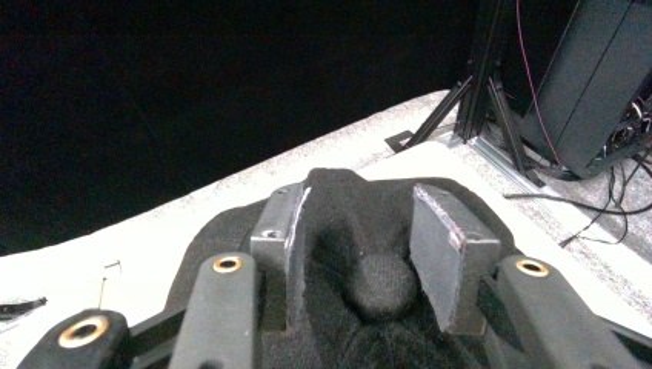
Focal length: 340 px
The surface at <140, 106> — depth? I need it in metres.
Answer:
0.890 m.
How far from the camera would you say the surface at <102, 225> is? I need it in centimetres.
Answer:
104.4 cm.
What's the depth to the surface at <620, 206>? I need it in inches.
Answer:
44.2 in.
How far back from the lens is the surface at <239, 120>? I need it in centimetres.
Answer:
105.6 cm.
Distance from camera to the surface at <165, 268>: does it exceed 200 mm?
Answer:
Yes.
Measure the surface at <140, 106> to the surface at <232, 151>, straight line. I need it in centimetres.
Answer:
31.1 cm.
